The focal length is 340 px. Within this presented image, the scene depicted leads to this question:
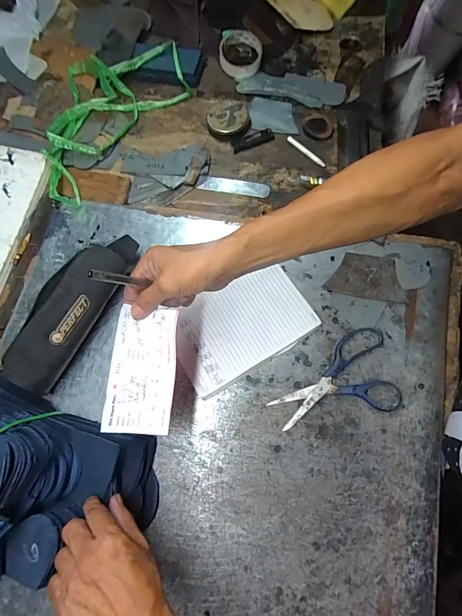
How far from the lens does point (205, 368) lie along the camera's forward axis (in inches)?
18.48

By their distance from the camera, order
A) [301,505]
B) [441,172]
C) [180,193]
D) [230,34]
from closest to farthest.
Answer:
[441,172]
[301,505]
[180,193]
[230,34]

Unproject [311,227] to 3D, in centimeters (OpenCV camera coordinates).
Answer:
(8.2, -8.2, 34.3)

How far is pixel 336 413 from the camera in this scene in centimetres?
44.6

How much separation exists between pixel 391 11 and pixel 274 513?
1.06 metres

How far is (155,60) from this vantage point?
0.68 m

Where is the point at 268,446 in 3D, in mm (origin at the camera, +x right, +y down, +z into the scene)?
(50, 182, 441)

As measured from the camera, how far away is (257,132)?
62.2 cm

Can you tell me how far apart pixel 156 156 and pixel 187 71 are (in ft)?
0.67

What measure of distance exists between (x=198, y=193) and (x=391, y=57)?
65.3cm

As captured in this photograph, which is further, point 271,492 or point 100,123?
point 100,123

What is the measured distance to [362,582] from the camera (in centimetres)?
38.8

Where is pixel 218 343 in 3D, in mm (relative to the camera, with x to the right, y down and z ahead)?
(-18, 50, 476)

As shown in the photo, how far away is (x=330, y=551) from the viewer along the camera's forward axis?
0.40 meters

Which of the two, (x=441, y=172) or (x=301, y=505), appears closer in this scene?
(x=441, y=172)

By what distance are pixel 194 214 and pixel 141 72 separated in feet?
1.22

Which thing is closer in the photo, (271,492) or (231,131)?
(271,492)

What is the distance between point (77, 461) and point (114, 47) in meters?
0.78

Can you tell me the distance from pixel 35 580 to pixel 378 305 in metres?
0.50

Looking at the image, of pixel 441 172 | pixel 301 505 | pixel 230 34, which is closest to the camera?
pixel 441 172

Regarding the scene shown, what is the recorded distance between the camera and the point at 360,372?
1.503 feet

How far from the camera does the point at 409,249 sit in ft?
1.61

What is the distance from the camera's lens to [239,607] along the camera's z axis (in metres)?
0.39
